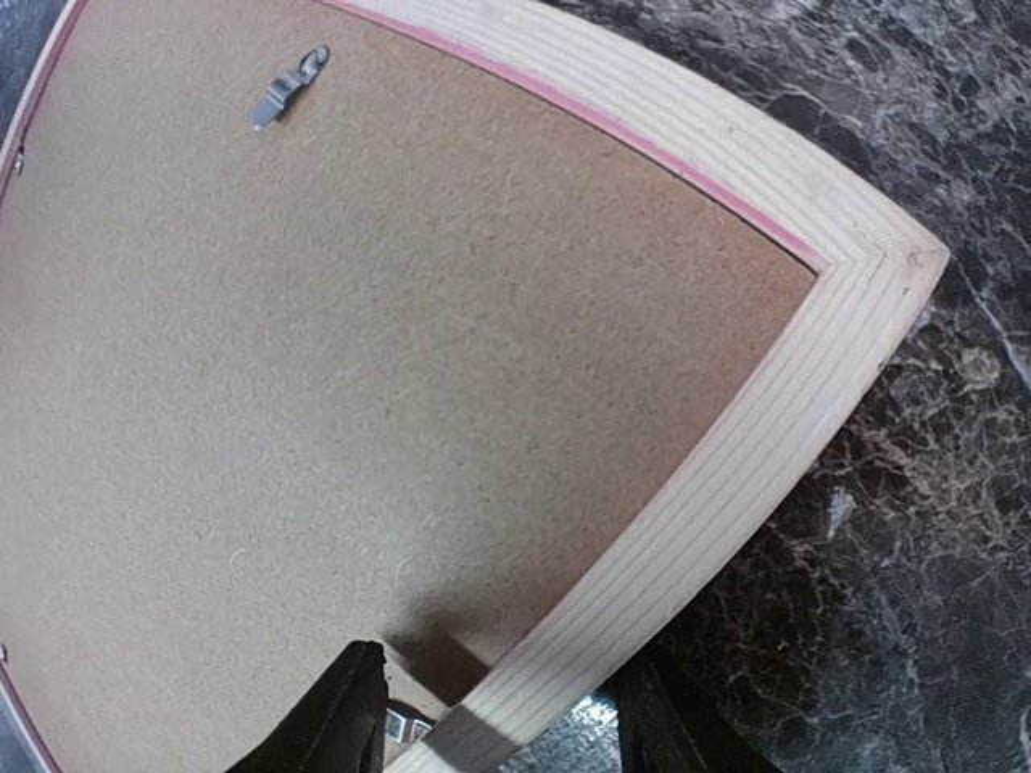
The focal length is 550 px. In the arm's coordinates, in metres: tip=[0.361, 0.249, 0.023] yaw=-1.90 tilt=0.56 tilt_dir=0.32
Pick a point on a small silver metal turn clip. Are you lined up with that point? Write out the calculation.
Small silver metal turn clip: pixel (281, 92)
Going straight down, the gripper lands at: (508, 660)
Gap right in the image: about -0.061 m
Gap up in the image: about 0.126 m
Image right, in the arm's axes = (cos(yaw), sin(yaw)) = (cos(-1.90), sin(-1.90)) = (-0.323, -0.946)
Image up, in the arm's axes = (-sin(yaw), cos(yaw)) = (0.946, -0.323)
Move = gap right * image right + gap up * image up = -0.061 * (-0.323, -0.946) + 0.126 * (0.946, -0.323) = (0.139, 0.017) m
Goal = tip + move = (0.361, 0.249) + (0.139, 0.017) = (0.500, 0.266) m
Distance to move = sqrt(0.139^2 + 0.017^2) = 0.140 m
Lined up (within 0.02 m)? 0.140 >= 0.02, so no
